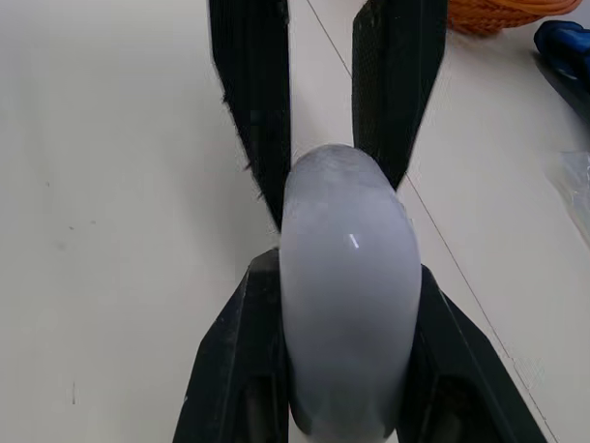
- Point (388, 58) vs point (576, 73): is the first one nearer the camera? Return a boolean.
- True
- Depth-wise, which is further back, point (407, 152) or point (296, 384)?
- Point (407, 152) is farther.
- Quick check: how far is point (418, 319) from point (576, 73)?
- My estimate is 49 centimeters.
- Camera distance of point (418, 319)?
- It's about 7 centimeters away.
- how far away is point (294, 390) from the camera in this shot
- Point (294, 390) sits about 6 centimeters away.
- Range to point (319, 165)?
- Point (319, 165) sits about 7 centimeters away.
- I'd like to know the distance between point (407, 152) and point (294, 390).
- ~6 centimeters
